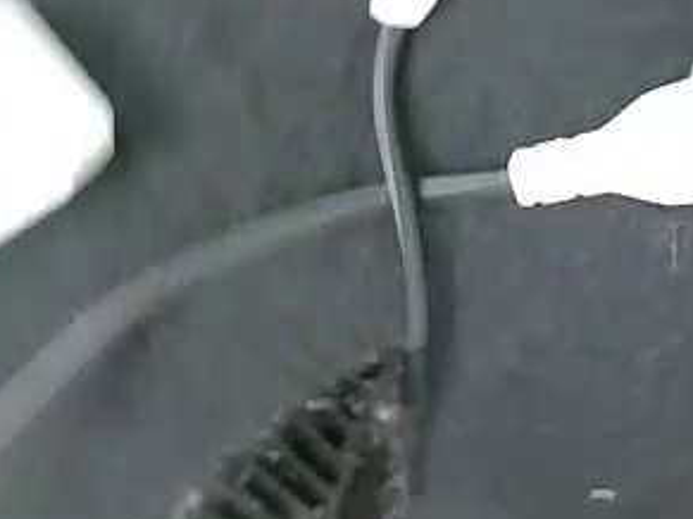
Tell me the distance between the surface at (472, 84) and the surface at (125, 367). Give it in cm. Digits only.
8.9
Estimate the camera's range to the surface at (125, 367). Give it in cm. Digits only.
21.7
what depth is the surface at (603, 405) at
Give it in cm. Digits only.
20.6
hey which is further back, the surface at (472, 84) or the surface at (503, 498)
surface at (503, 498)
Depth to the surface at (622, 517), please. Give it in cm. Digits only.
21.8
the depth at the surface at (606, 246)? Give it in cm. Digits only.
19.0
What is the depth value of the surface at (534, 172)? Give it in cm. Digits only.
18.5
